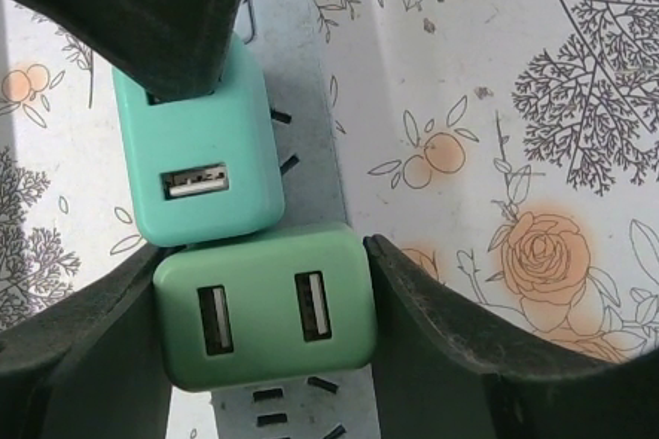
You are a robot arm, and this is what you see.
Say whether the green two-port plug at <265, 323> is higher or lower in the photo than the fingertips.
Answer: Lower
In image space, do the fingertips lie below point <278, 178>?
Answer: Yes
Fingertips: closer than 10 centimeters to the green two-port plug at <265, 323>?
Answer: Yes
